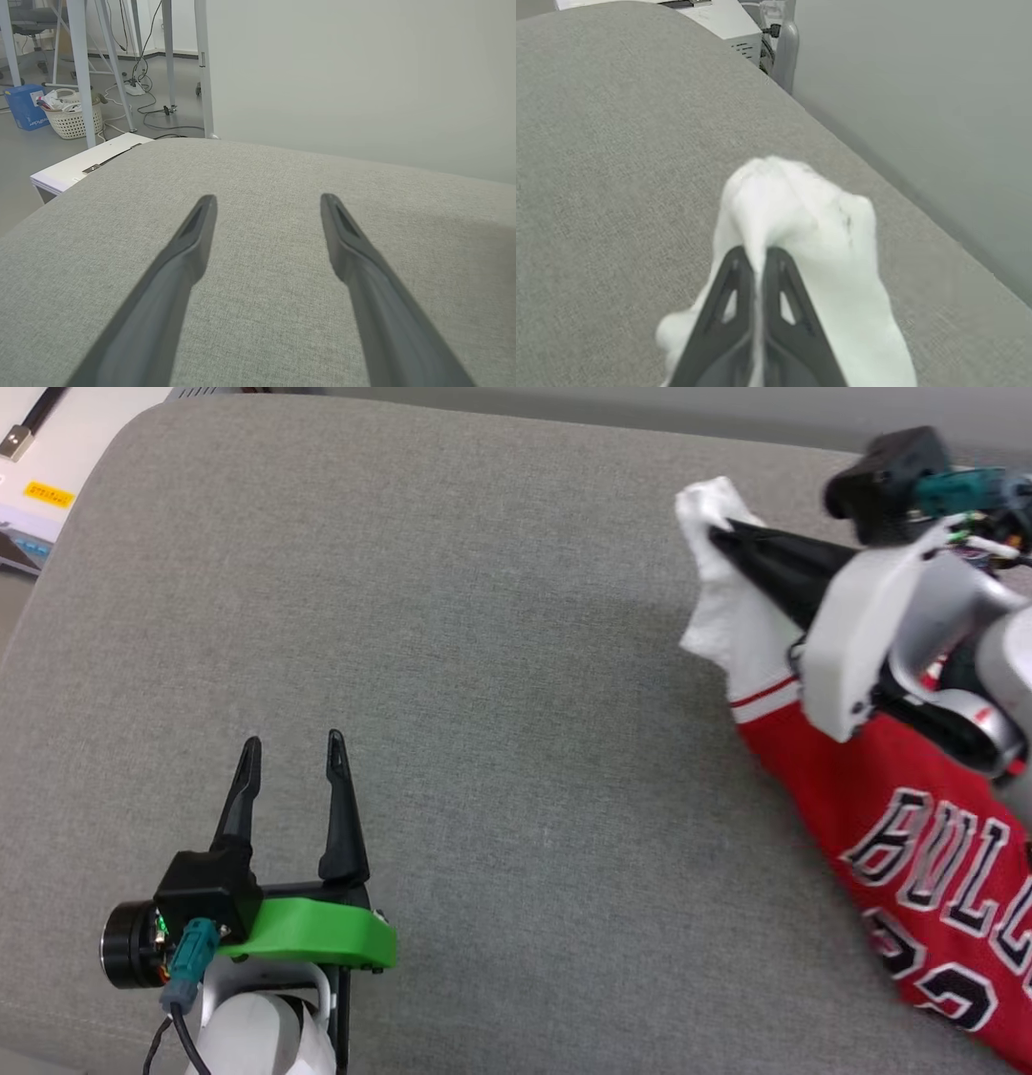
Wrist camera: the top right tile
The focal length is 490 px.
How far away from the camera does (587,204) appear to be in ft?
1.064

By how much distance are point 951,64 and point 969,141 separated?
0.282 ft

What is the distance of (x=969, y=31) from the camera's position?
1.639 ft

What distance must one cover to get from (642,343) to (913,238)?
20.2 cm

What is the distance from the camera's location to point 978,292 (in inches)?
12.99

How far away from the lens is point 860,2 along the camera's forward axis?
61.5 cm

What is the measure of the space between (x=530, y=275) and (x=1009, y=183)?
466 mm

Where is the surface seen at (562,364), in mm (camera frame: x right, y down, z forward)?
(-115, 93, 251)

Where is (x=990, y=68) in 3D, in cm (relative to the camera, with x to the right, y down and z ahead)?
(21.3, -12.3, 49.6)

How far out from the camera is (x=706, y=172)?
1.173 feet

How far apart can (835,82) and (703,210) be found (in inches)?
17.28

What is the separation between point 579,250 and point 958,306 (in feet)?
0.810

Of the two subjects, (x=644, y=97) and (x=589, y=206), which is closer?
(x=589, y=206)

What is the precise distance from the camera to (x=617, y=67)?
441 millimetres

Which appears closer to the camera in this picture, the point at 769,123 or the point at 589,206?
the point at 589,206

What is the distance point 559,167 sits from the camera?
0.345 m

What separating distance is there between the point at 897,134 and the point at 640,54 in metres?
0.344

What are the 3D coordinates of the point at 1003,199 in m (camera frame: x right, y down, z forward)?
(0.247, 0.006, 0.536)

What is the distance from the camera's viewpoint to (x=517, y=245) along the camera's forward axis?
0.298m

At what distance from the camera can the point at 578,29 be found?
48.9 centimetres
